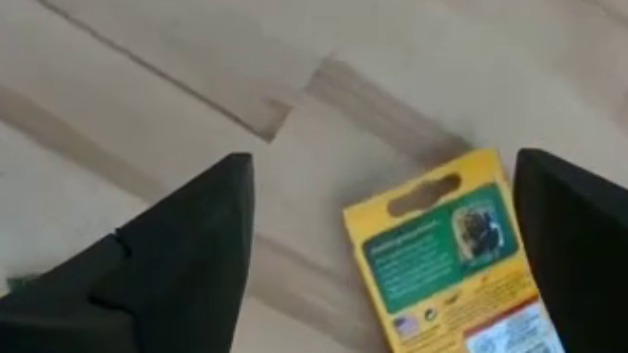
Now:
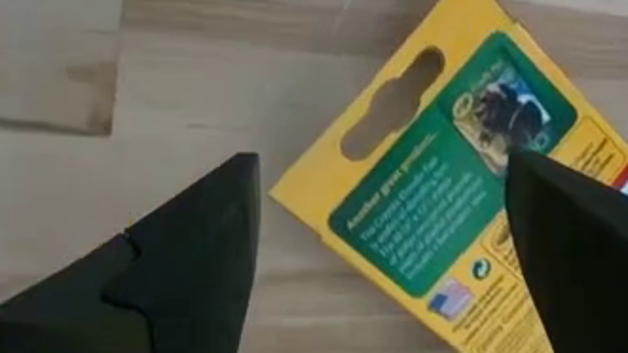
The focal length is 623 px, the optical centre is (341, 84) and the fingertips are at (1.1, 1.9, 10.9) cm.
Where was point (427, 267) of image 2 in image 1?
[402, 297]
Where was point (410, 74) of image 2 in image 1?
[439, 183]
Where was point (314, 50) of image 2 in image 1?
[391, 145]
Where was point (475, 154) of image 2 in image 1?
[455, 244]
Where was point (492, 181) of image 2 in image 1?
[457, 265]
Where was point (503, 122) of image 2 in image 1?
[477, 233]
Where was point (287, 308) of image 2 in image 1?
[309, 288]
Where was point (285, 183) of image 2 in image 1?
[351, 212]
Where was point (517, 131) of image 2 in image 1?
[482, 242]
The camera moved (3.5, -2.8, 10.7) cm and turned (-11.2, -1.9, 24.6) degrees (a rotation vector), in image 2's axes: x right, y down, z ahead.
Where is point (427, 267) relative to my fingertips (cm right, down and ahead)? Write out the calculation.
Same point in image 1: (402, 297)
Lens distortion: small
Without the rotation = (402, 297) rotated by (11.2, 1.9, -24.6) degrees = (475, 126)
Shift in y = 126 - 267 = -141 px
Pixels from centre = 126 - 84 = 42 px
Depth = (focal length * move down - pixels from centre * move ahead) / shift = (623 * (-2.8) - 42 * 10.7) / (-141) = (-1744.4 - 449.4) / (-141) = -2193.8 / (-141) = 15.6 cm
Right of the camera = (x - centre x) * depth / focal length = (427 - 341) * 15.6 / 623 = 2.2 cm
Down from the camera = (y - centre y) * depth / focal length = (267 - 84) * 15.6 / 623 = 4.6 cm
Offset = (right, down, depth) - fingertips = (2.2, 4.6, 15.6) - (1.1, 1.9, 10.9) = (1.1, 2.7, 4.7) cm
Between the fingers? no
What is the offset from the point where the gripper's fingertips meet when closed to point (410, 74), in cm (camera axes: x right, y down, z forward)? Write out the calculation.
Same point in image 1: (439, 183)
Lens distortion: small
Without the rotation = (439, 183) rotated by (11.2, 1.9, -24.6) degrees = (466, 10)
Shift in y = 10 - 74 = -64 px
Pixels from centre = 10 - 84 = -74 px
Depth = (focal length * move down - pixels from centre * move ahead) / shift = (623 * (-2.8) - (-74) * 10.7) / (-64) = (-1744.4 - (-791.8)) / (-64) = -952.6 / (-64) = 14.9 cm
Right of the camera = (x - centre x) * depth / focal length = (410 - 341) * 14.9 / 623 = 1.7 cm
Down from the camera = (y - centre y) * depth / focal length = (74 - 84) * 14.9 / 623 = -0.2 cm
Offset = (right, down, depth) - fingertips = (1.7, -0.2, 14.9) - (1.1, 1.9, 10.9) = (0.6, -2.1, 4.0) cm
Between the fingers? no
